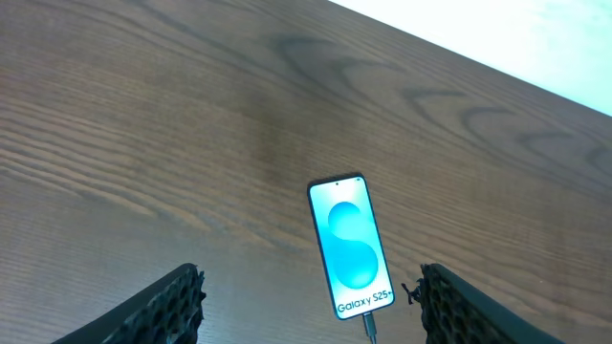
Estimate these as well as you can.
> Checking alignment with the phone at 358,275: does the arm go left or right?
right
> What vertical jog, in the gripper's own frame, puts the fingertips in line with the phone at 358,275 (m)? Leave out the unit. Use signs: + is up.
-0.193
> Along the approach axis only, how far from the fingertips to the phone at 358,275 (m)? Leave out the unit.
0.200
